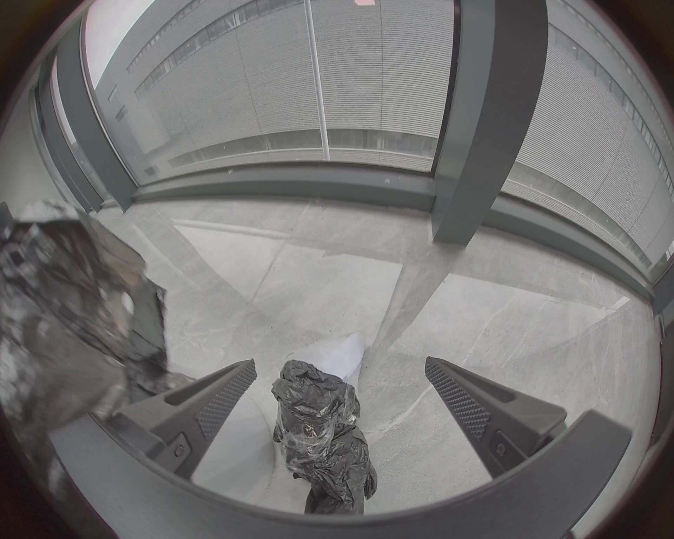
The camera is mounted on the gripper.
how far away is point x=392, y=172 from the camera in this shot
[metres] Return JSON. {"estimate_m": 0.338}
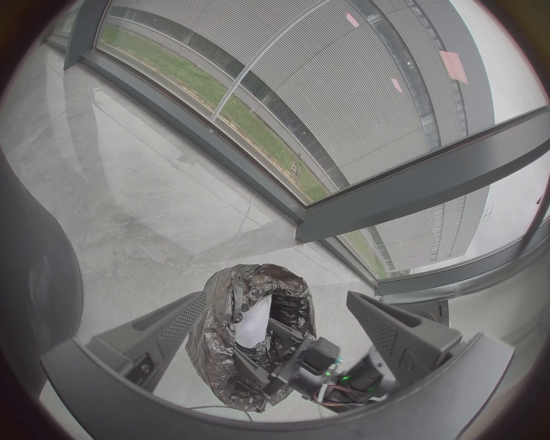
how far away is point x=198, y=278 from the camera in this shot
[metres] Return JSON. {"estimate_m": 0.364}
